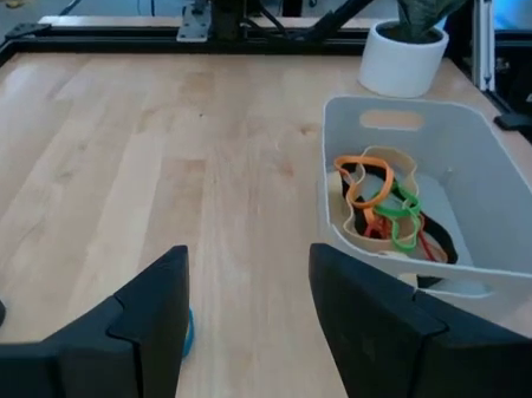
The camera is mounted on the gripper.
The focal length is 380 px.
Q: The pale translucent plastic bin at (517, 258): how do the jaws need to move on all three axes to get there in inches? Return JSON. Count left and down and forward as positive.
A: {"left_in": -7.8, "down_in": 3.0, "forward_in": 5.2}
